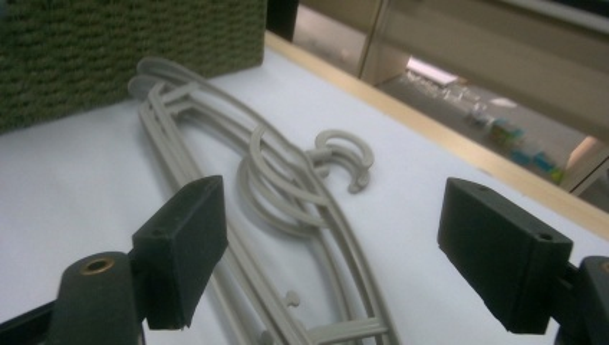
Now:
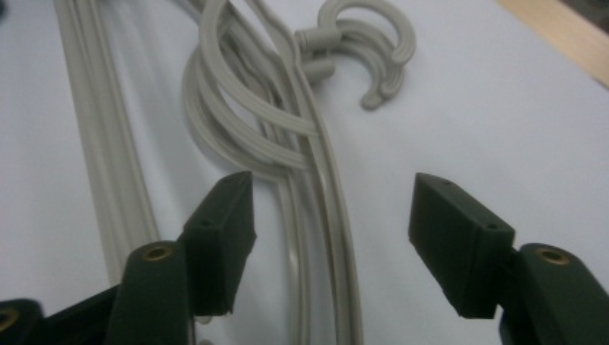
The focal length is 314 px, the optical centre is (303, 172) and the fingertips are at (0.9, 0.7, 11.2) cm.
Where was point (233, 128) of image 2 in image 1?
[274, 205]
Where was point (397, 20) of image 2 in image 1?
[361, 144]
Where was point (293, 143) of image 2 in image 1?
[317, 212]
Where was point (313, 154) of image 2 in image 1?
[333, 217]
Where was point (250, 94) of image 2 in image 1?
[283, 181]
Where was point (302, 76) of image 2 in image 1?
[315, 173]
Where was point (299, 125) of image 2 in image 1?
[319, 200]
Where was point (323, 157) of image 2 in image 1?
[340, 218]
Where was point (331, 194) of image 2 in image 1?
[351, 241]
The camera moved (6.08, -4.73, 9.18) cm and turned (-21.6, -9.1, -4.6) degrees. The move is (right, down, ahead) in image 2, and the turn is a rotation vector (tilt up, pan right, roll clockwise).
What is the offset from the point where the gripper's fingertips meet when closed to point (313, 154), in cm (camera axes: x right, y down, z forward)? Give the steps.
Match in image 1: (333, 217)
Lens distortion: small
Corrected for the turn = (333, 217) rotated by (21.6, 9.1, 4.6) degrees = (387, 101)
Parallax in x = 387 - 313 = 74 px
Pixels from centre = 387 - 303 = 84 px
Depth = (focal length · move right - pixels from centre · move ahead) / parallax = (314 · 6.08 - 84 · 9.18) / 74 = (1909.12 - 771.12) / 74 = 1138 / 74 = 15.4 cm
Right of the camera = (x - centre x) · depth / focal length = (313 - 303) · 15.4 / 314 = 0.5 cm
Down from the camera = (y - centre y) · depth / focal length = (154 - 172) · 15.4 / 314 = -0.9 cm
From the fingertips = (right, down, depth) - fingertips = (0.5, -0.9, 15.4) - (0.9, 0.7, 11.2) = (-0.4, -1.6, 4.2) cm
Is that point where the fingertips would close? no
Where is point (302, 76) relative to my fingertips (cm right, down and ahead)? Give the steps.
Match in image 1: (315, 173)
Lens distortion: small
Corrected for the turn = (315, 173) rotated by (21.6, 9.1, 4.6) degrees = (374, 51)
Parallax in x = 374 - 302 = 72 px
Pixels from centre = 374 - 303 = 71 px
Depth = (focal length · move right - pixels from centre · move ahead) / parallax = (314 · 6.08 - 71 · 9.18) / 72 = (1909.12 - 651.78) / 72 = 1257.34 / 72 = 17.5 cm
Right of the camera = (x - centre x) · depth / focal length = (302 - 303) · 17.5 / 314 = -0.1 cm
Down from the camera = (y - centre y) · depth / focal length = (76 - 172) · 17.5 / 314 = -5.4 cm
From the fingertips = (right, down, depth) - fingertips = (-0.1, -5.4, 17.5) - (0.9, 0.7, 11.2) = (-1.0, -6.1, 6.3) cm
Is that point where the fingertips would close? no
